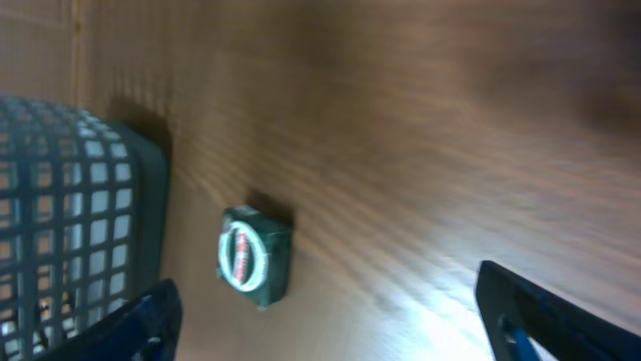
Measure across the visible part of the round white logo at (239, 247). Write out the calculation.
Actual size ≈ 5.6 cm
Opposite edges: (232, 222), (252, 290)
Size in pixels = √((252 - 232)² + (290 - 222)²) = 71 px
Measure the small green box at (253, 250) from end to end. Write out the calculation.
Actual size ≈ 6.9 cm
Opposite edges: (250, 298), (257, 211)
Size in pixels = √((257 - 250)² + (298 - 211)²) = 87 px
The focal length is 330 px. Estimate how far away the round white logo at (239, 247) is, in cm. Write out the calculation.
Depth = focal length · actual size / size in pixels = 330 · 5.6 / 71 = 26.0 cm
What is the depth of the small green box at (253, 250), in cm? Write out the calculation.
Depth = focal length · actual size / size in pixels = 330 · 6.9 / 87 = 26.2 cm
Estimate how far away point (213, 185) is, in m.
0.32
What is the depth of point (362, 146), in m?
0.21
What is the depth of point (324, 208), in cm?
23.4
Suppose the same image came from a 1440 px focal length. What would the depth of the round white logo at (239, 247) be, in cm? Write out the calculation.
Depth = focal length · actual size / size in pixels = 1440 · 5.6 / 71 = 113.6 cm
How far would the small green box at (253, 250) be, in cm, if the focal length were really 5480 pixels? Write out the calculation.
Depth = focal length · actual size / size in pixels = 5480 · 6.9 / 87 = 434.6 cm
